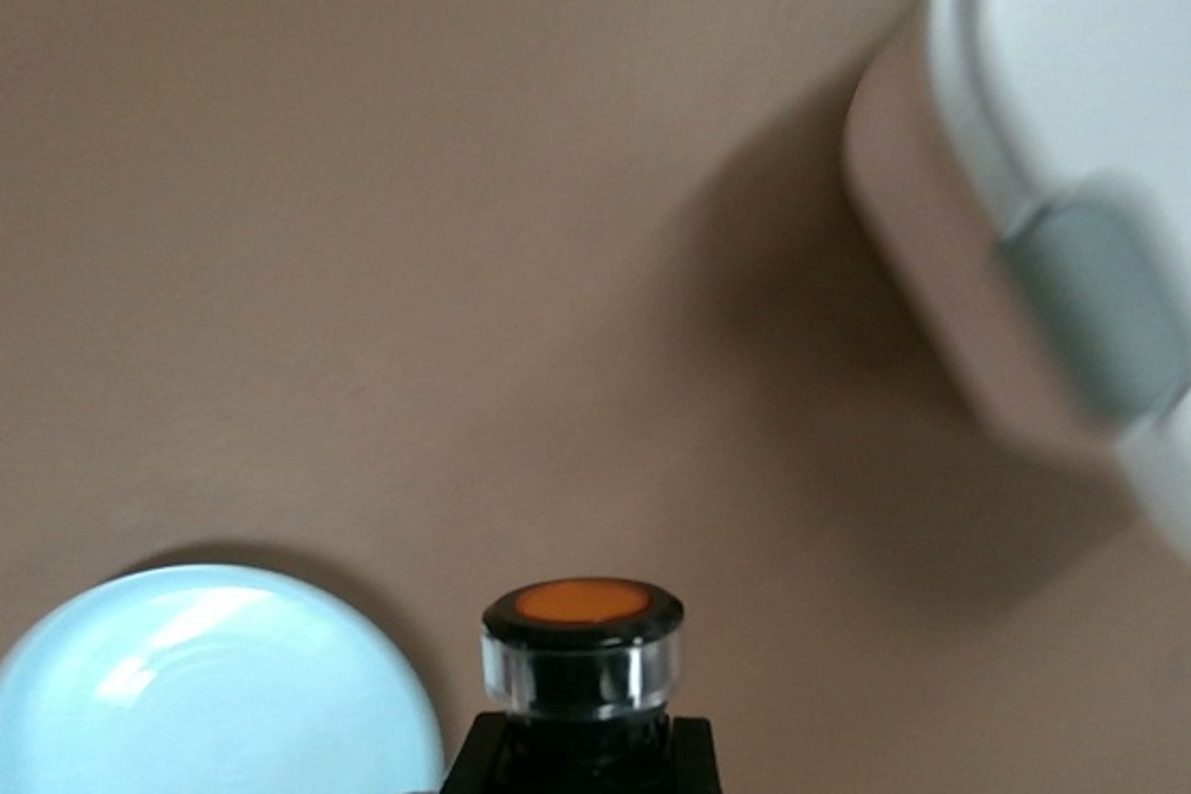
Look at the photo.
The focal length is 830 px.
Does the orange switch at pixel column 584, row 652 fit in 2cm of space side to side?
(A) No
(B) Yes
A
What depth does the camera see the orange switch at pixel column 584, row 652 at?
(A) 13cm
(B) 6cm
A
